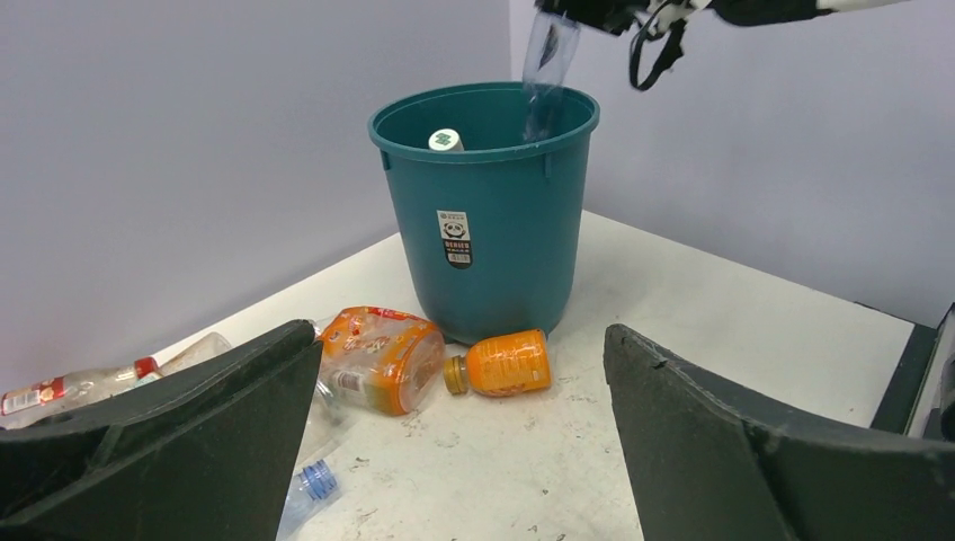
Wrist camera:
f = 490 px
Input: If the image is revealed gradually from the bottom up, which of the small orange bottle @ (502,369) or the white bottle cap @ (446,140) appears first?
Output: the small orange bottle
Input: Suppose someone exchanges the positions of the small orange bottle @ (502,369) and the crushed blue-labelled bottle @ (313,487); where would the crushed blue-labelled bottle @ (313,487) sit relative to the small orange bottle @ (502,369) in the photo, left or right?
Output: right
Input: Horizontally in the camera view, the space between the crushed blue-labelled bottle @ (313,487) and the small orange bottle @ (502,369) lies on which side of the crushed blue-labelled bottle @ (313,487), left or right?
Output: right
